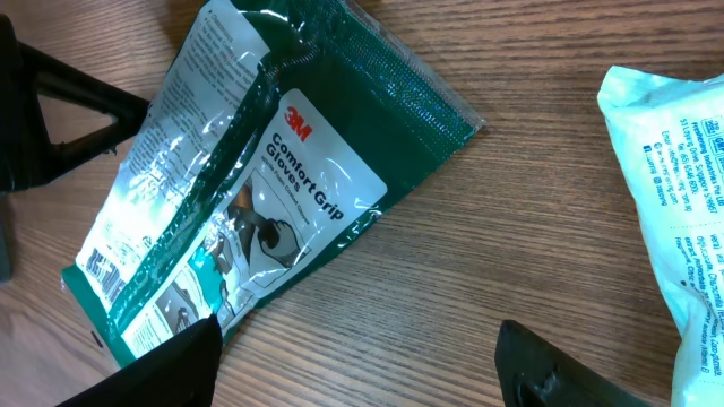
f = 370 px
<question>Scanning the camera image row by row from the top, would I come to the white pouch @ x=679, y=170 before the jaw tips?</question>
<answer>yes</answer>
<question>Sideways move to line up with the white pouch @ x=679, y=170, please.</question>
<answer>3.3 inches right</answer>
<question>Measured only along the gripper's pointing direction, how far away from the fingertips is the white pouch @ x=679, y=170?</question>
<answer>0.7 inches</answer>
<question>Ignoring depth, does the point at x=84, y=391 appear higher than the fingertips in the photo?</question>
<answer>no</answer>
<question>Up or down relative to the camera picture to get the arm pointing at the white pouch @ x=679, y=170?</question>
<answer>up</answer>
